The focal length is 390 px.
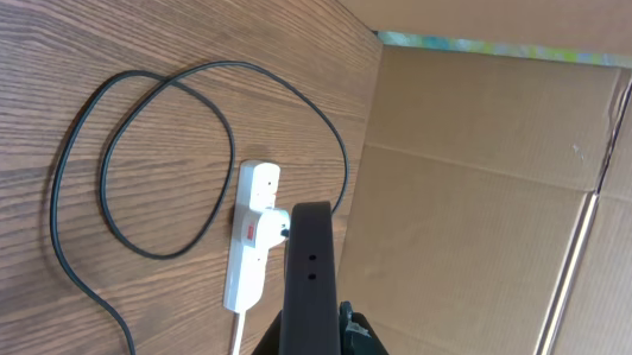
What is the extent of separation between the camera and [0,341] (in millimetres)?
294

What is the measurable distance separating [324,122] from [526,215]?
41.2cm

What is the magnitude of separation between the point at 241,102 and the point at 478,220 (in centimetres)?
51.9

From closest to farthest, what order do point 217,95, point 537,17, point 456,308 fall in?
point 217,95 → point 537,17 → point 456,308

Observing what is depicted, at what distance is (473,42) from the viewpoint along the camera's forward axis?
2.291 feet

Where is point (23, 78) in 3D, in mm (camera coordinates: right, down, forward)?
(-202, -68, 273)

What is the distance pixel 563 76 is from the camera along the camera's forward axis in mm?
668

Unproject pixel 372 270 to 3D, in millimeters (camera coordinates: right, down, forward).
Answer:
(127, 208, 858)

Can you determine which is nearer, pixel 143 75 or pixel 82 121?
pixel 82 121

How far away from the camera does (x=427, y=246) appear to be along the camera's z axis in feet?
2.614

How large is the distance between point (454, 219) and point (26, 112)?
70.0cm

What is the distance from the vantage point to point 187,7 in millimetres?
379

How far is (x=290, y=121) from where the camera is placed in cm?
58.0

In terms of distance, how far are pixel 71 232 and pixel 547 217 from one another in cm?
72.3

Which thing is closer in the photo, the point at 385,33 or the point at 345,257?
the point at 385,33

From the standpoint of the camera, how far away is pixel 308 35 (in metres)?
0.571

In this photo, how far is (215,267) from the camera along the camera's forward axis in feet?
1.640

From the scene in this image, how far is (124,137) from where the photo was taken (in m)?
0.349

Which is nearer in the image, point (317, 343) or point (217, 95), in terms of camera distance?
point (317, 343)

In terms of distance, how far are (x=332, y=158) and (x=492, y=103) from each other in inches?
12.70

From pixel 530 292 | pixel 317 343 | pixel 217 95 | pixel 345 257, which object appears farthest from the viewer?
pixel 345 257

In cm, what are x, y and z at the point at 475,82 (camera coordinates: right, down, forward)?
(30.9, -18.3, 74.1)

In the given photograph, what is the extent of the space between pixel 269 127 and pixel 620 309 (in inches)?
26.15
